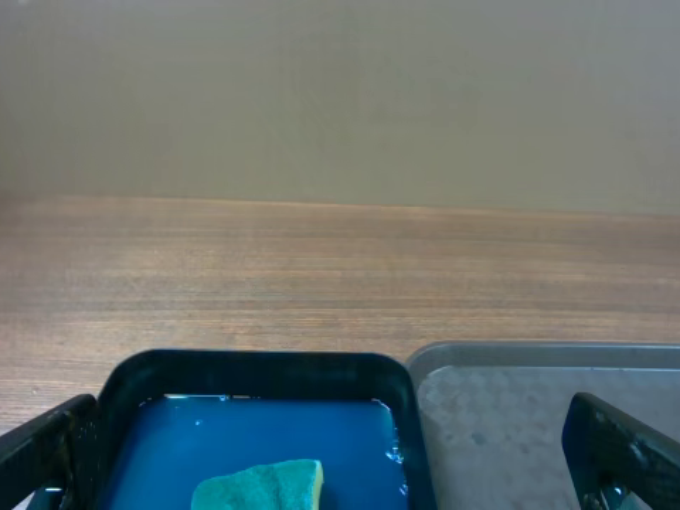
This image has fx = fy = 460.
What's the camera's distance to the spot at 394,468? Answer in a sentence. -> The spot at 394,468 has a depth from the camera of 0.270 m.
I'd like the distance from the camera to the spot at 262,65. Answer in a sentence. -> The z-distance from the camera to the spot at 262,65 is 0.531 m.
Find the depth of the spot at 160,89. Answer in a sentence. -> The distance between the lens and the spot at 160,89 is 0.545 m.
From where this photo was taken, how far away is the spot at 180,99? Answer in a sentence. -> The picture puts the spot at 180,99 at a depth of 0.551 m.
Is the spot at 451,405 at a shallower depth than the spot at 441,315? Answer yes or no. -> yes
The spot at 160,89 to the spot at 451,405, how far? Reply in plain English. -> Straight-line distance, the spot at 160,89 to the spot at 451,405: 0.477 m.
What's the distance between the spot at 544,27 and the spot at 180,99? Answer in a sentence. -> The spot at 544,27 and the spot at 180,99 are 0.428 m apart.
